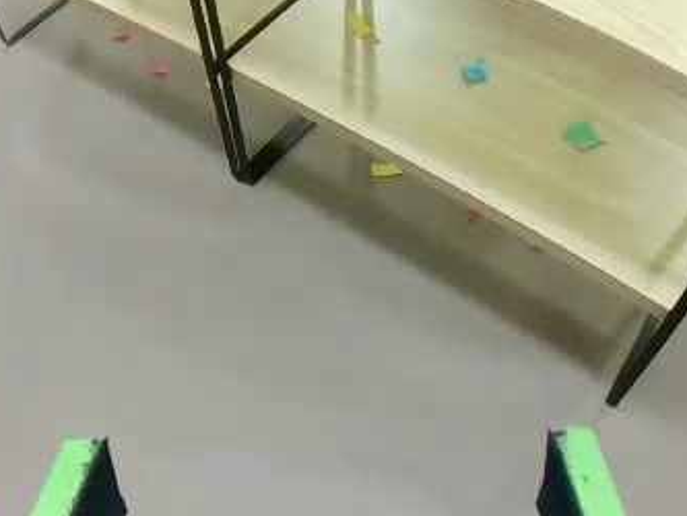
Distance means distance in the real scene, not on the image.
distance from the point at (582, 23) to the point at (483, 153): 18.9 cm
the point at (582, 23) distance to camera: 35.2 cm
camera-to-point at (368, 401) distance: 60.6 cm
